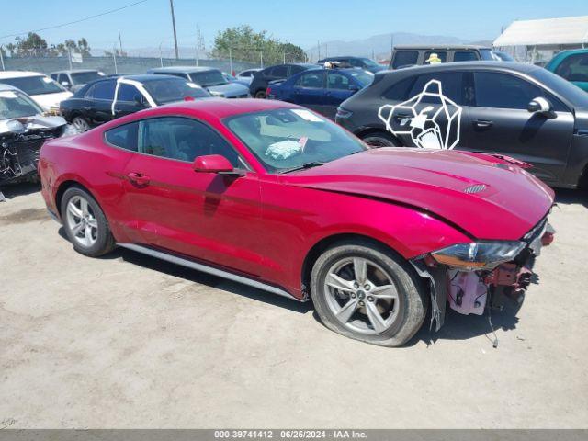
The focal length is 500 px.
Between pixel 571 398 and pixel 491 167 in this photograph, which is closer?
pixel 571 398

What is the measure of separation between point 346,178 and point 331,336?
1.11m

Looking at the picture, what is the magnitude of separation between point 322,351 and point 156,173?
2.04 metres

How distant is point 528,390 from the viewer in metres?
2.94

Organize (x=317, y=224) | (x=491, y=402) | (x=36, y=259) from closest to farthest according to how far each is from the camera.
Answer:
(x=491, y=402) → (x=317, y=224) → (x=36, y=259)

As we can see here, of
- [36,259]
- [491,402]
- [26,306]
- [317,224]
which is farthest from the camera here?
[36,259]

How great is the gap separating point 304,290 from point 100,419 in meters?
1.55

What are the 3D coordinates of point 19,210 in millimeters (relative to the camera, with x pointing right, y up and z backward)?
(-3830, 135, -7039)

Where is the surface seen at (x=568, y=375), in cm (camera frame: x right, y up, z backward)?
(167, -94, -306)

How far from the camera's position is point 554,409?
9.12 ft

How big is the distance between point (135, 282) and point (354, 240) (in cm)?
228

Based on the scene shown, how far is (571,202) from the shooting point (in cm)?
637

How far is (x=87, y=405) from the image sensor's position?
2.97m

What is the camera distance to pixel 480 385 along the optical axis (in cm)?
300

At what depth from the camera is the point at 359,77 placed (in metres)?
12.3

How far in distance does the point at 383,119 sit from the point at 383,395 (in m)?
4.59

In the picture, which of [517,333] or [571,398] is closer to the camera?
[571,398]

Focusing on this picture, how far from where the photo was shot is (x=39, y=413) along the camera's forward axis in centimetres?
291

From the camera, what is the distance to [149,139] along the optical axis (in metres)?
4.46

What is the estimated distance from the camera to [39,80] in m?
13.9

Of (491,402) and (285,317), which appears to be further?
(285,317)

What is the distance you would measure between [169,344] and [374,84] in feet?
16.2

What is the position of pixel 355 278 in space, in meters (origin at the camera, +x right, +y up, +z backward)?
(0.41, -0.39, -3.39)
